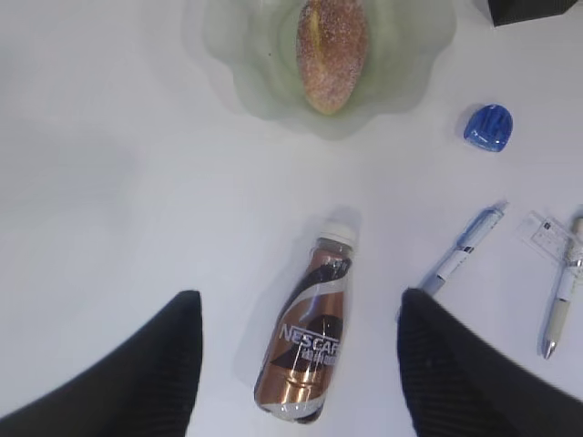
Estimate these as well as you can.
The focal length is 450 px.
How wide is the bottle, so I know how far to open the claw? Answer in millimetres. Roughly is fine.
51

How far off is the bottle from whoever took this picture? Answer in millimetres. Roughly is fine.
349

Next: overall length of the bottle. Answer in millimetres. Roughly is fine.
166

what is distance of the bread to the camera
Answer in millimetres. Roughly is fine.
376

